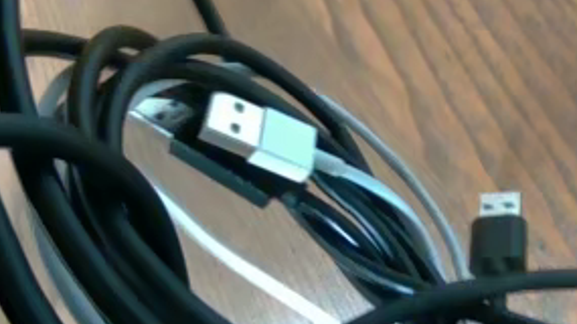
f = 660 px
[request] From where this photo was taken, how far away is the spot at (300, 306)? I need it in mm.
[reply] approx. 319 millimetres
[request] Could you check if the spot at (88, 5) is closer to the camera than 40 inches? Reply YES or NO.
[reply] YES
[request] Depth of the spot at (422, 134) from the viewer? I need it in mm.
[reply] approx. 318 millimetres
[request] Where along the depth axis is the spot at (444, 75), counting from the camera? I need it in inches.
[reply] approx. 12.7 inches
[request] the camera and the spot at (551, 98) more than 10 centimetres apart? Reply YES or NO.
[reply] YES
